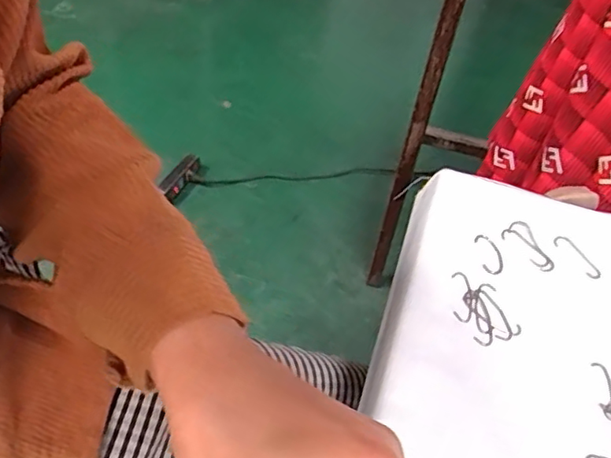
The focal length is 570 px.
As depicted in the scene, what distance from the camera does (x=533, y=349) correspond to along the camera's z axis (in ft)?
1.224

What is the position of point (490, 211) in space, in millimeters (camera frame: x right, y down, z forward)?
(146, -14, 452)

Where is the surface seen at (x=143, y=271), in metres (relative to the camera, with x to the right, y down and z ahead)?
(-0.064, 0.017, 0.227)

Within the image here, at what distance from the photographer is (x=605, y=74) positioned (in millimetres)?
569

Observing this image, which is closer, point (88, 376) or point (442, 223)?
point (88, 376)

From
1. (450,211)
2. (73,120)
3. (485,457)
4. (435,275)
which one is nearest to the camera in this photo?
(73,120)

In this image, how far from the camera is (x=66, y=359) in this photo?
37.2cm

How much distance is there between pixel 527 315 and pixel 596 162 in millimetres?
280

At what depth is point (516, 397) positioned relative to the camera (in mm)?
348

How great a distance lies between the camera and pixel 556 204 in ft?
1.542

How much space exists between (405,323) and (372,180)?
137.3 cm

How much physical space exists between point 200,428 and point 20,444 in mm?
188

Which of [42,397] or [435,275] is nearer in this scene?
[42,397]

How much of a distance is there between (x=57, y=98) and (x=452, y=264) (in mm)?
278

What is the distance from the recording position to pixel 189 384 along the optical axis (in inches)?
7.87

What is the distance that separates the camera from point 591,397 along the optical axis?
0.353m

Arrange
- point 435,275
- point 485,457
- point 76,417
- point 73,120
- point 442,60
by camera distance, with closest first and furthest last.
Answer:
1. point 73,120
2. point 485,457
3. point 76,417
4. point 435,275
5. point 442,60

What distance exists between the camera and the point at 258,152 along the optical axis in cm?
211.5

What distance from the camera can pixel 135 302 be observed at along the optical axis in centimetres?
22.4

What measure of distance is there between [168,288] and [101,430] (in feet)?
0.672

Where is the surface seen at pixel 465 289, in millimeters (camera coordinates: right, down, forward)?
(112, 42, 400)

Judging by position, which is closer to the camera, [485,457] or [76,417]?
[485,457]

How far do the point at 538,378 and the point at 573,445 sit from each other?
0.042m
